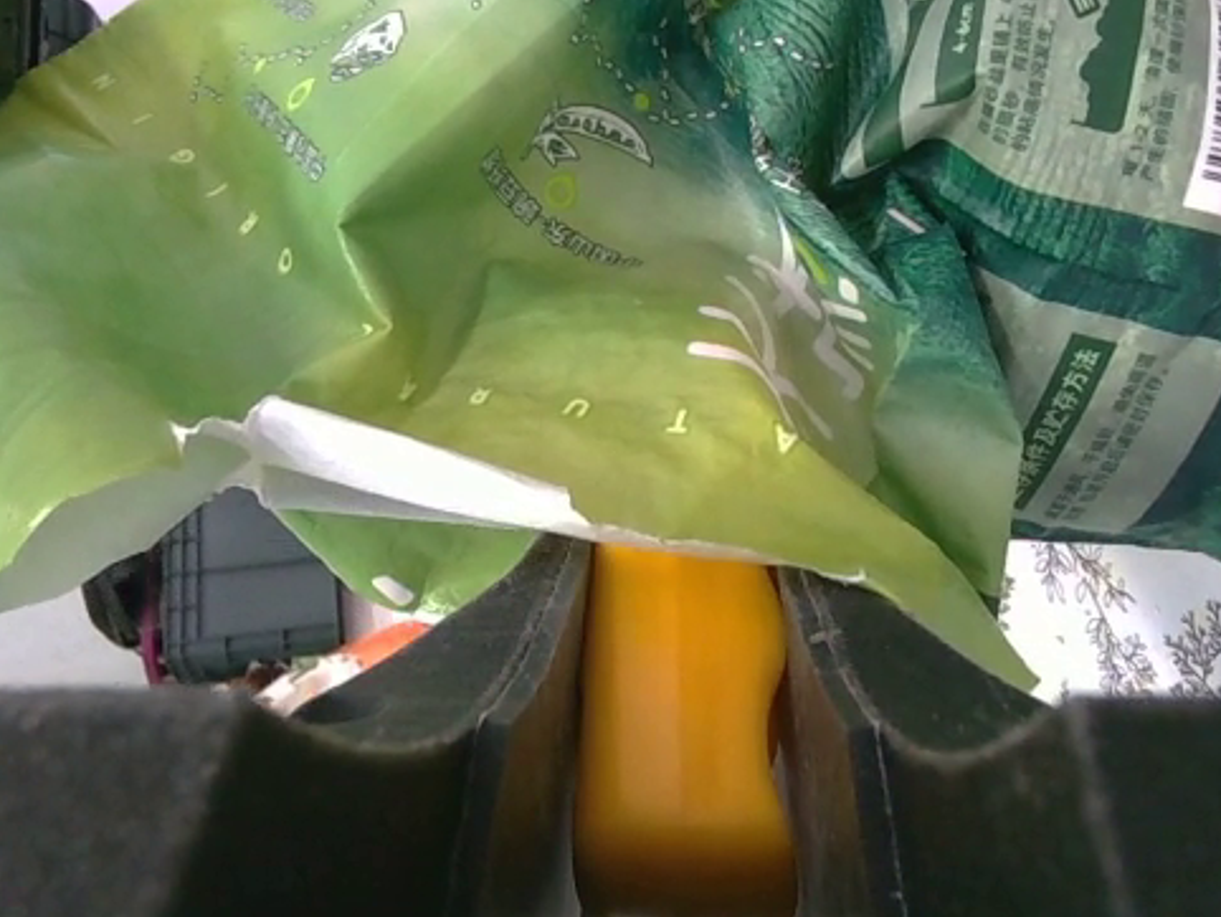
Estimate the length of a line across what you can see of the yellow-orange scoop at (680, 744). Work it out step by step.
Physical size ≈ 1.9 cm
Edge pixels: (581, 744), (776, 744)
Size in pixels = 776 − 581 = 195 px
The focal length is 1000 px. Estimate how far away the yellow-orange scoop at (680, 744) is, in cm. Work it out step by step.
Distance = focal length × physical size ÷ size in pixels = 1000 × 1.9 ÷ 195 = 9.7 cm
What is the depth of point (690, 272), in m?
0.132
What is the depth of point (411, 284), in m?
0.125
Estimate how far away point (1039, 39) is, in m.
0.135
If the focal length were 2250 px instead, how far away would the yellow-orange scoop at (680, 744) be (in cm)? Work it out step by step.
Distance = focal length × physical size ÷ size in pixels = 2250 × 1.9 ÷ 195 = 21.9 cm
